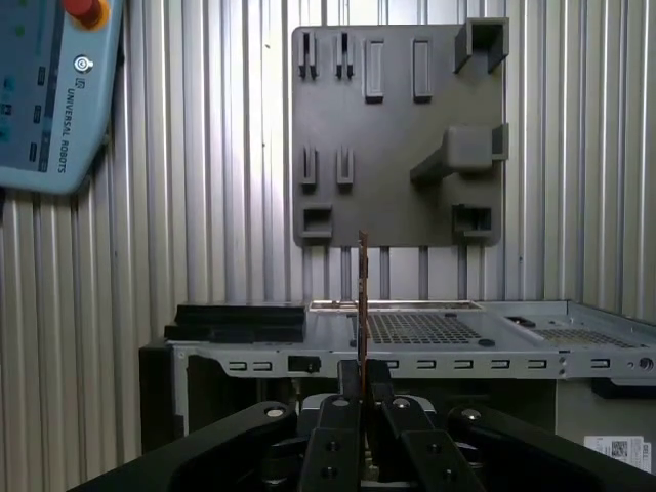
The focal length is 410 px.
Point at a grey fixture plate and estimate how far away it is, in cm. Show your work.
Pixel: (365, 127)
Endpoints: (399, 26), (399, 246)
Span in the image = 246 - 26 = 220 px
True span ≈ 21.5 cm
Depth = focal length · true span / span in the image = 410 · 21.5 / 220 = 40.1 cm
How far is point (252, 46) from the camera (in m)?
0.41
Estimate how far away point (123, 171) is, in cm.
40.9
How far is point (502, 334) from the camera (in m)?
0.28
